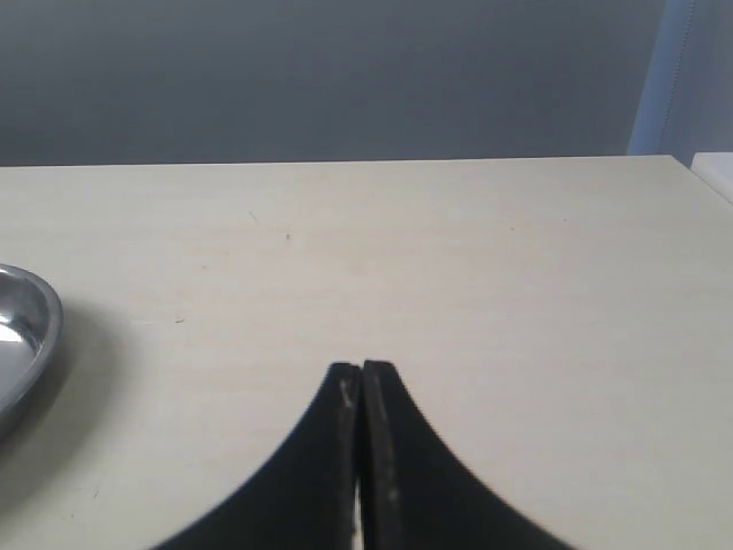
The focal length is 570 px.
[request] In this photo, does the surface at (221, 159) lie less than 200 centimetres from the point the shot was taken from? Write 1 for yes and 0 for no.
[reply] 1
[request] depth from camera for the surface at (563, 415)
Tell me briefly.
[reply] Approximately 33.5 centimetres.
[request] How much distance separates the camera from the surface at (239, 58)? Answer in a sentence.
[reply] Its depth is about 80.9 centimetres.
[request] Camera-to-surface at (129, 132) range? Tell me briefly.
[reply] Close to 88.7 centimetres.
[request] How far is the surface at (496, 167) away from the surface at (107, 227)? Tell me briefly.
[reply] About 39.4 centimetres apart.
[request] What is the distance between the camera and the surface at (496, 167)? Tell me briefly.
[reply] Roughly 61.2 centimetres from the viewpoint.
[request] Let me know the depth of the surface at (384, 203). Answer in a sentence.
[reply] Its depth is about 54.6 centimetres.
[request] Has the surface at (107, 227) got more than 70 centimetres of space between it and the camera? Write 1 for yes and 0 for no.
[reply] 0
